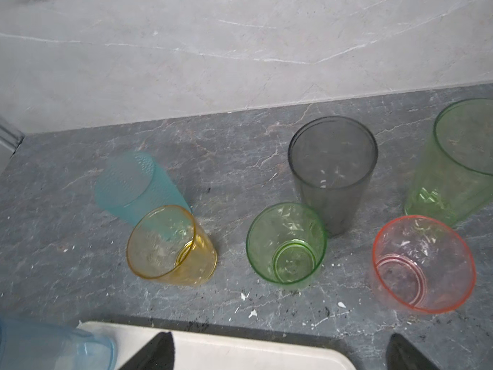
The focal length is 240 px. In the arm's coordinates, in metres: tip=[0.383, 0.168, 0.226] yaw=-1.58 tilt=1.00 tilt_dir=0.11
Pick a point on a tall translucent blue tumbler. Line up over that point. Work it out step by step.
Tall translucent blue tumbler: at (23, 365)
Where the gripper would land: (308, 350)
Offset right in the picture ≈ -0.235 m
Offset up in the picture ≈ -0.010 m
Picture right, in the arm's axes = (cos(yaw), sin(yaw)) = (cos(-1.58), sin(-1.58)) = (-0.009, -1.000)
Picture up, in the arm's axes = (-sin(yaw), cos(yaw)) = (1.000, -0.009)
Move = offset right × picture right + offset up × picture up = -0.235 × (-0.009, -1.000) + (-0.010) × (1.000, -0.009) = (-0.008, 0.235) m
Goal = tip + move = (0.383, 0.168) + (-0.008, 0.235) = (0.375, 0.403) m
Distance to move = √((-0.008)² + 0.235²) = 0.235 m
Lined up to begin with (within 0.02 m)? 0.235 ≥ 0.02, so no
